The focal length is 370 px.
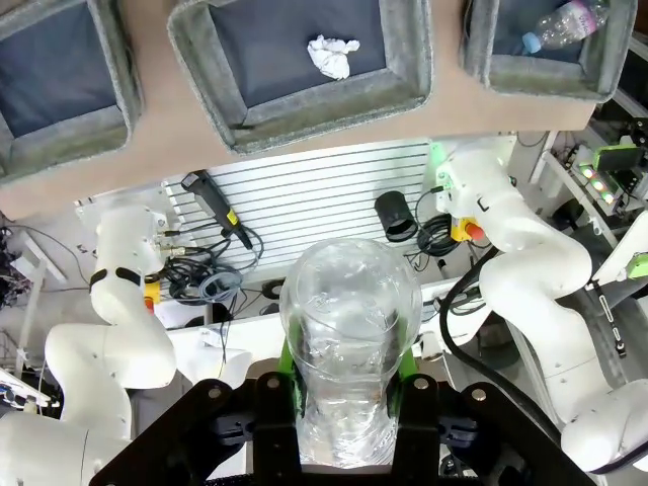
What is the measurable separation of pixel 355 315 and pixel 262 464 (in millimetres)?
64

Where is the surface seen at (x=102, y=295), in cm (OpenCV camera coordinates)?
(-33.8, 6.9, 49.9)

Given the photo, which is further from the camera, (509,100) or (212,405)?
(509,100)

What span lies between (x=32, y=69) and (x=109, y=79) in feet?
0.365

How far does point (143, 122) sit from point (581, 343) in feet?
2.394

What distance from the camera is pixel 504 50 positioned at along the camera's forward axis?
436 mm

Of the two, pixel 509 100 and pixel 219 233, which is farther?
pixel 219 233

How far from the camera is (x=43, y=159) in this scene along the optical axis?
0.386 meters

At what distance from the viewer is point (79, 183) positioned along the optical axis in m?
0.458

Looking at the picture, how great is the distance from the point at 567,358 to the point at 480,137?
1.518ft

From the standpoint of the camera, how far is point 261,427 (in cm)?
9.0

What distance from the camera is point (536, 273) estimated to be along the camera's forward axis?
20.41 inches

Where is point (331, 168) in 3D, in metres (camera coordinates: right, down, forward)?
(0.023, -0.170, 0.745)

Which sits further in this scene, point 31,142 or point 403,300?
point 31,142

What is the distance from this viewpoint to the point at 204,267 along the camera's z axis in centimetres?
81.7

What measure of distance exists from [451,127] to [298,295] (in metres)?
0.522

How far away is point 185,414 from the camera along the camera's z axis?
0.307 feet

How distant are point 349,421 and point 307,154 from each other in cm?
62.0

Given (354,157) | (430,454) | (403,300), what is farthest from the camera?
(354,157)

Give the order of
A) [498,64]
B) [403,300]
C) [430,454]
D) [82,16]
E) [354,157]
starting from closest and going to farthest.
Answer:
1. [430,454]
2. [403,300]
3. [82,16]
4. [498,64]
5. [354,157]

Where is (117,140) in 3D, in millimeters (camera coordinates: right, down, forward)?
(-269, -147, 421)

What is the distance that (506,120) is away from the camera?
55.7cm

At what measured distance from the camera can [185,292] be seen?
84.5cm
